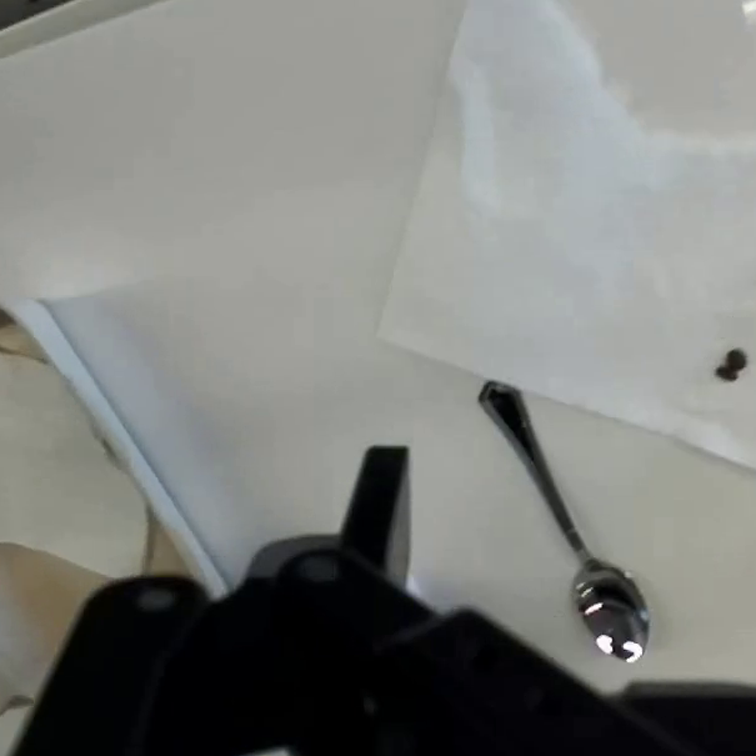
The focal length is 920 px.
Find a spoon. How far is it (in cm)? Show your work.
Position in the image: (609, 601)
Edge pixels: (489, 383), (639, 657)
Apparent size = √((639 - 489)² + (657 - 383)²) = 312 px
Real size ≈ 16.3 cm
Distance from the camera = focal length · real size / apparent size = 920 · 16.3 / 312 = 48.1 cm
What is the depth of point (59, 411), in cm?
46.8
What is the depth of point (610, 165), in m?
0.382
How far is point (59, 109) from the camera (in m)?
0.403
